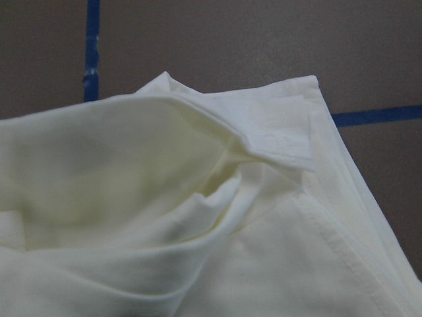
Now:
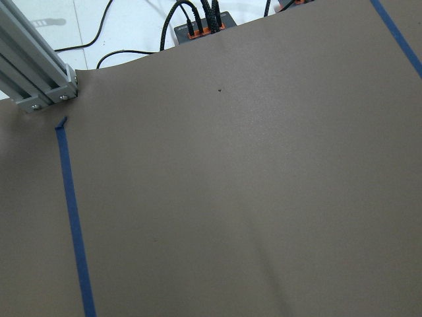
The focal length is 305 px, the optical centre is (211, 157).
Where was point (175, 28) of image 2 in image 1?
out of view
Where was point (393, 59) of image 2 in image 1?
out of view
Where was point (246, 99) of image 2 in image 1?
out of view
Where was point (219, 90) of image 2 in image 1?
out of view
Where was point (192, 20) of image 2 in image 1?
out of view
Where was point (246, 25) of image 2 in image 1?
out of view
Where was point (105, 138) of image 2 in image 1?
out of view
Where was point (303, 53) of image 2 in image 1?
out of view
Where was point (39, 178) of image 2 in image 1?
out of view
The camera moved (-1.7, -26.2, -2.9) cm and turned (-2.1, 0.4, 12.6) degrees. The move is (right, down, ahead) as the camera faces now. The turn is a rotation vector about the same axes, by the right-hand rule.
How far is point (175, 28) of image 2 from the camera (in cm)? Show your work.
Match in image 1: out of view, so can't triangulate
Depth by eye ≈ 49.0 cm
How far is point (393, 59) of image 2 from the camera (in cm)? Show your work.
Match in image 1: out of view, so can't triangulate
Depth by eye ≈ 34.1 cm
